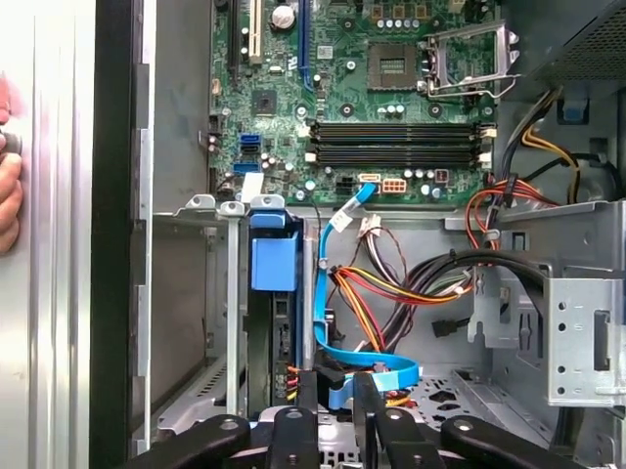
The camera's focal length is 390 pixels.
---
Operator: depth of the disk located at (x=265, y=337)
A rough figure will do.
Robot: 20 cm
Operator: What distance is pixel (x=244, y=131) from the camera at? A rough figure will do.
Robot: 34 cm
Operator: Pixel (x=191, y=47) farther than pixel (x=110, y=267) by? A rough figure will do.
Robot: 12 cm
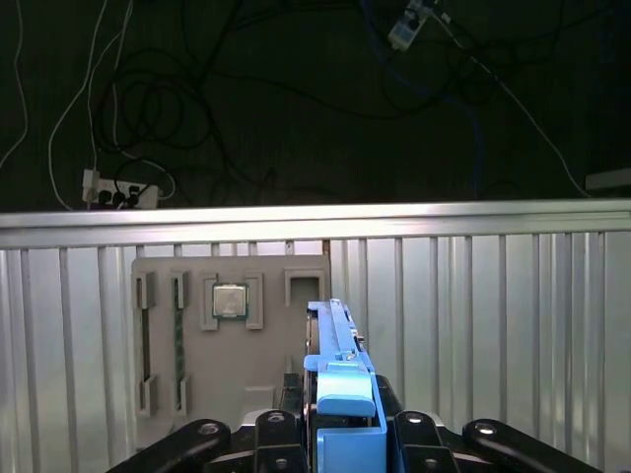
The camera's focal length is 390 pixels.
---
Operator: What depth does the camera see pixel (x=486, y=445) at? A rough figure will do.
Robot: 10 cm
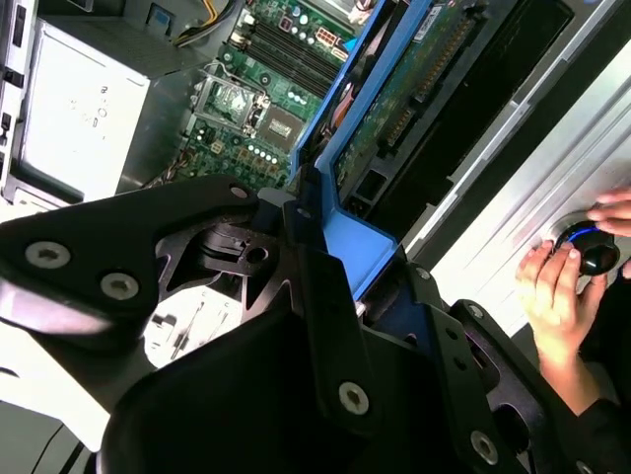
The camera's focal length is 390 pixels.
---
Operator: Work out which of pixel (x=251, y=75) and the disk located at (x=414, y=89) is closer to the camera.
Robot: the disk located at (x=414, y=89)
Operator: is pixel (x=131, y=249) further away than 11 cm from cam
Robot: no
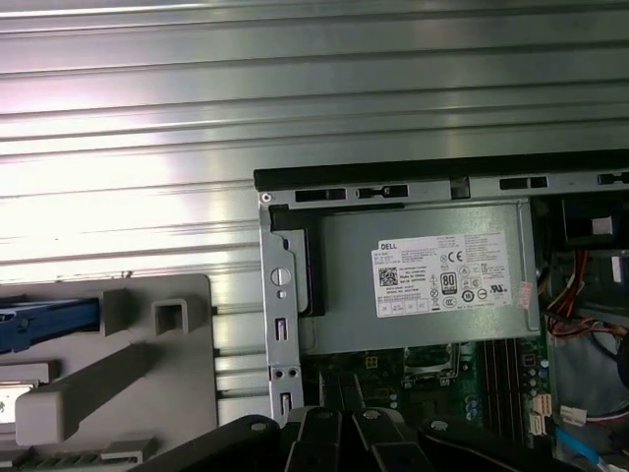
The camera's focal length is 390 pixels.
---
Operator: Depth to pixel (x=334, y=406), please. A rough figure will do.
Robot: 13 cm
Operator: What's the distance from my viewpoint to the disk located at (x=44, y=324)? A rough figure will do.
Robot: 26 cm
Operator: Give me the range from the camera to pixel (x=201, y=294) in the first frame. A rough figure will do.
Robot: 34 cm
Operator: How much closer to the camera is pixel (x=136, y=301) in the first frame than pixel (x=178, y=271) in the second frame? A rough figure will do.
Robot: 21 cm
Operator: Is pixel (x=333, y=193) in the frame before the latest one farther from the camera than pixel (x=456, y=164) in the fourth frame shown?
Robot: no
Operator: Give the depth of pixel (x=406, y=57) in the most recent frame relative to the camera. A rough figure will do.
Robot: 39 cm
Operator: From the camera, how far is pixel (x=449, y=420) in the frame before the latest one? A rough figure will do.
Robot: 7 cm
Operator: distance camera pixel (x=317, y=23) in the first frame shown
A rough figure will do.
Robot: 34 cm
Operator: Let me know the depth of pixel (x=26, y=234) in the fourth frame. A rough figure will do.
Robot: 37 cm
